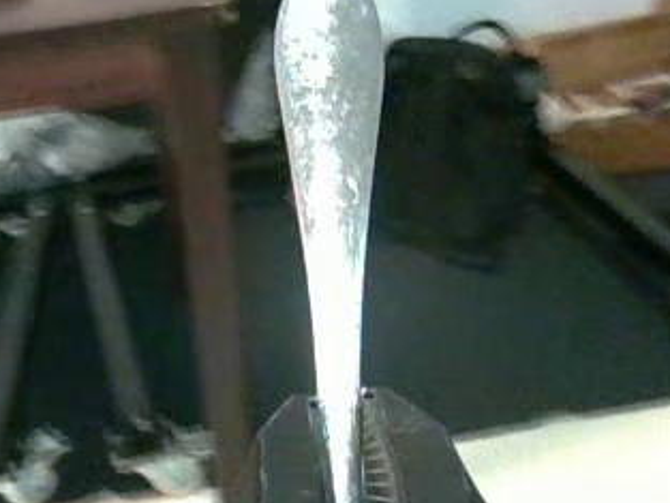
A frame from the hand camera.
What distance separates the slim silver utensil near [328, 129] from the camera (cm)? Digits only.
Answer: 11.6
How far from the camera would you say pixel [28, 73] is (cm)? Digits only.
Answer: 58.7
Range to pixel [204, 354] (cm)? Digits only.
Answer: 77.7
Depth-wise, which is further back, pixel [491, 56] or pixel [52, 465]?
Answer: pixel [491, 56]
